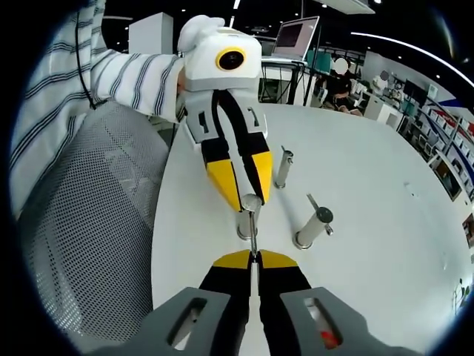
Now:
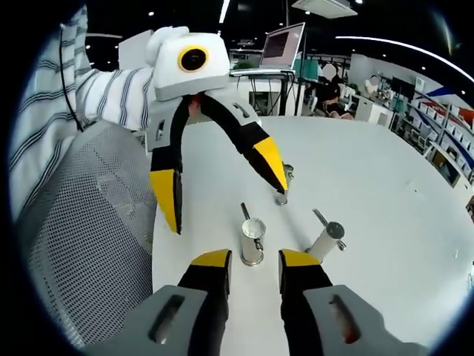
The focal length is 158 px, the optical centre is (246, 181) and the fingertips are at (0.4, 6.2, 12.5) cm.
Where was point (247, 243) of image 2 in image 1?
[243, 219]
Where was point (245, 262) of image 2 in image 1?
[240, 236]
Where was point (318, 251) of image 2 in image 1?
[309, 233]
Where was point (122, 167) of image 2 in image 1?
[129, 142]
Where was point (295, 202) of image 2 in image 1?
[292, 185]
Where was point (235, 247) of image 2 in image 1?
[232, 222]
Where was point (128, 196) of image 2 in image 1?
[133, 171]
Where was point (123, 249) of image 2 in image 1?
[125, 222]
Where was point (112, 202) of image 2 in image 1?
[118, 177]
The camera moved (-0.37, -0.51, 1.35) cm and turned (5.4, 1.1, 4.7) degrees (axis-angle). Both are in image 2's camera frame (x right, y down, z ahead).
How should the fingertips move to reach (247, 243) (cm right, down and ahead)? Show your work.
Same point in image 1: (243, 219)
Lens distortion: too large to triangulate
Estimated depth ≈ 12.5 cm
Right of the camera ≈ 0.1 cm
Down from the camera ≈ 5.1 cm
From the fingertips = (right, down, depth) − fingertips = (0.1, 5.1, 12.5) − (0.4, 6.2, 12.5) = (-0.3, -1.1, 0.0) cm
Between the fingers? maybe
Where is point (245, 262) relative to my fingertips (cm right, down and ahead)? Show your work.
Same point in image 1: (240, 236)
Lens distortion: small
Corrected for the turn = (240, 236) rotated by (-5.4, -1.1, -4.7) degrees = (242, 254)
Shift in y = 254 − 262 = -8 px, too small to triangulate
Estimated depth ≈ 15.8 cm
Right of the camera ≈ -0.2 cm
Down from the camera ≈ 8.9 cm
From the fingertips = (right, down, depth) − fingertips = (-0.2, 8.9, 15.8) − (0.4, 6.2, 12.5) = (-0.6, 2.7, 3.3) cm
Between the fingers? no
